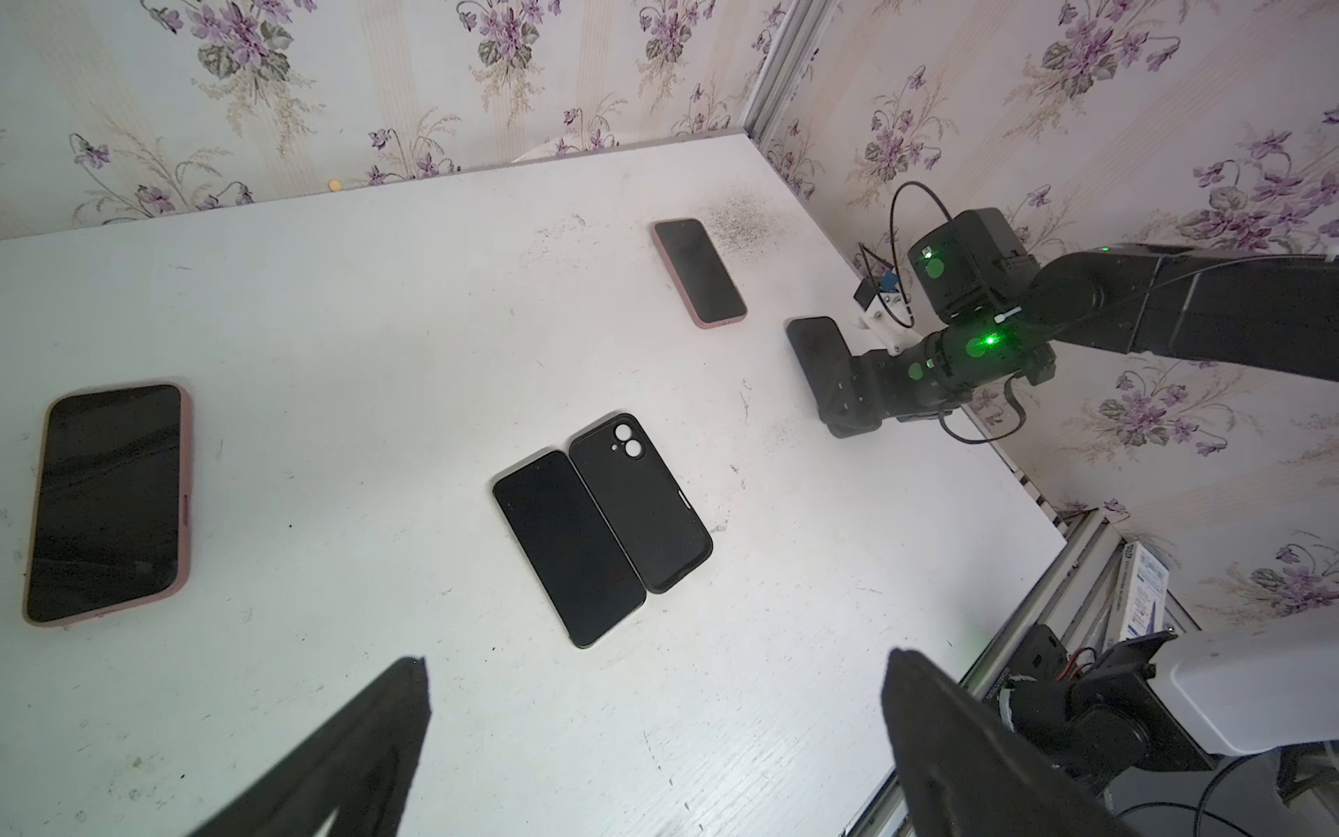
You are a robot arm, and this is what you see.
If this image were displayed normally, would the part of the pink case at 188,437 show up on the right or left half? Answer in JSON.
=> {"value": "left"}
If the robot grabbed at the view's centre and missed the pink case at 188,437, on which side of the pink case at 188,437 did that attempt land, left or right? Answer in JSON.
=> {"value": "right"}
